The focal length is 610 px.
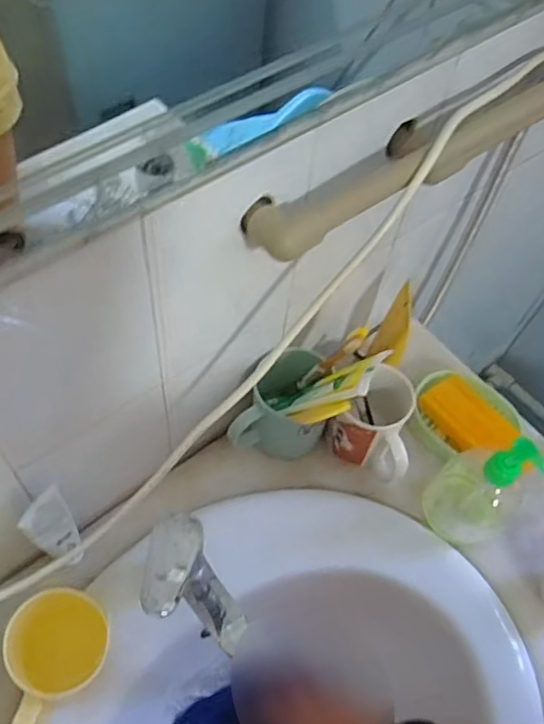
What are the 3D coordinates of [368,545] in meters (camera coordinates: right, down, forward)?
(0.102, 0.198, 0.643)

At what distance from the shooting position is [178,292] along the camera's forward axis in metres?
0.575

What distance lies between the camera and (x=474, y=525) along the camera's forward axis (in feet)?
2.200

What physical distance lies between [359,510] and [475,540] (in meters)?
0.132

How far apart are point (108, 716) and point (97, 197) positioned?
477 mm

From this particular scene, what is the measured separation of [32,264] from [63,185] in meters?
0.049

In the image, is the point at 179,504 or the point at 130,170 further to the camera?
the point at 179,504

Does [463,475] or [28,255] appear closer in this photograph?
[28,255]

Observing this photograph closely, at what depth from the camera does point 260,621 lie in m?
0.635

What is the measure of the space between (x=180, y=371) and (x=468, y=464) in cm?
33.5

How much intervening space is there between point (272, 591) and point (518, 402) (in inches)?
44.85

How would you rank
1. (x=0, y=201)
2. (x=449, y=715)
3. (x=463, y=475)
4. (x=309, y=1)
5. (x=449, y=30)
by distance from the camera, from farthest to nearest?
1. (x=309, y=1)
2. (x=463, y=475)
3. (x=449, y=715)
4. (x=449, y=30)
5. (x=0, y=201)

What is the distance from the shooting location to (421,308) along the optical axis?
84.3cm

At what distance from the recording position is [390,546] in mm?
640

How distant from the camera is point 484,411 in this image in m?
0.721

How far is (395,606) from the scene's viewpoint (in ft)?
2.051

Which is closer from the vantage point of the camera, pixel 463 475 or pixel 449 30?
pixel 449 30

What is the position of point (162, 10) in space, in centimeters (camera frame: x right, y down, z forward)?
(-22.8, -70.5, 131.3)

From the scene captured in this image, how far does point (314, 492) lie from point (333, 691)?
210mm

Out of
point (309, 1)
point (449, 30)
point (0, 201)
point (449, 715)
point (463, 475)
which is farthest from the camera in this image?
point (309, 1)

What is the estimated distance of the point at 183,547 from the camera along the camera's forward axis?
1.578 ft

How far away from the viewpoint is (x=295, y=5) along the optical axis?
154.7 cm

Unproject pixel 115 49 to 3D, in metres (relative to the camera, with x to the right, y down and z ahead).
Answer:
(-0.317, -0.618, 1.277)
